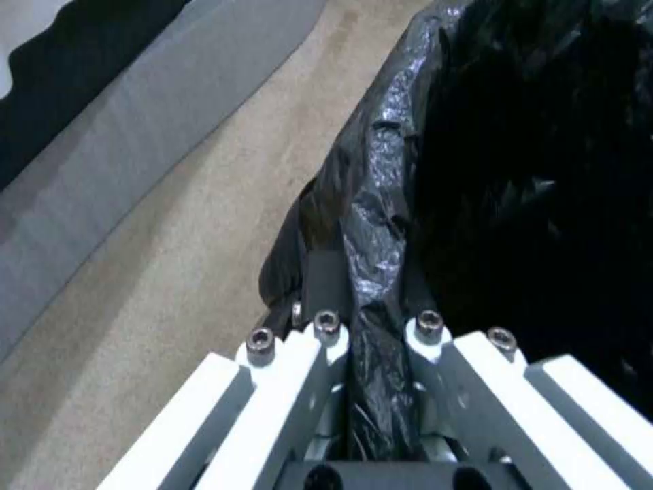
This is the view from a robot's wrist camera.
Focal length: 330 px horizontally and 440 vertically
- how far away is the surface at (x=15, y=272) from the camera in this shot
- 43.4 centimetres.
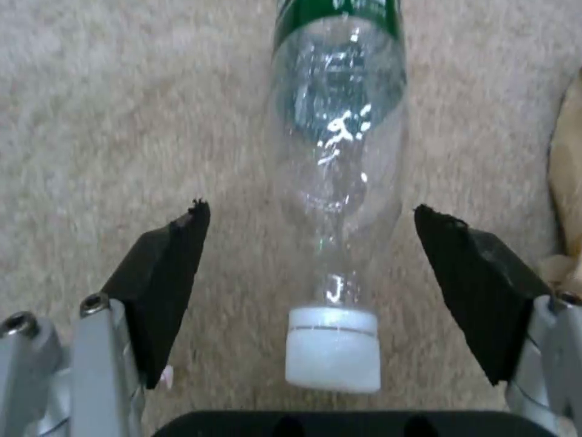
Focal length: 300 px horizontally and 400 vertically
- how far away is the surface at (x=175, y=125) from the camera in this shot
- 14.2 centimetres.
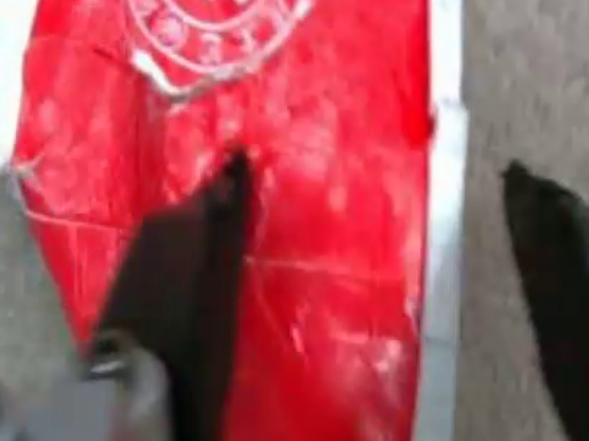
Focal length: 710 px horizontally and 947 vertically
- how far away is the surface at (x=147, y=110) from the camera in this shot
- 14.8 centimetres.
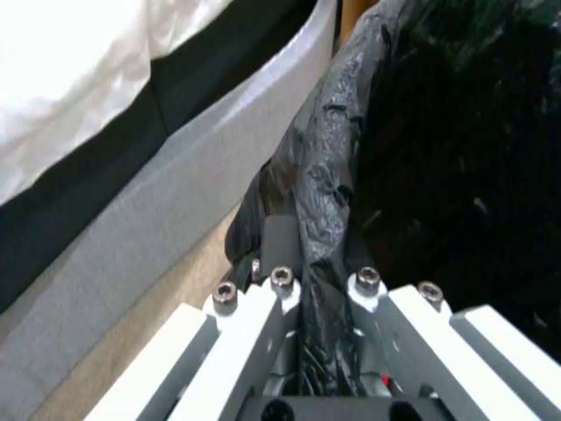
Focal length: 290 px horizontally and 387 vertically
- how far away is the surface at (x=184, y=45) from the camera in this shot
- 46.5 centimetres.
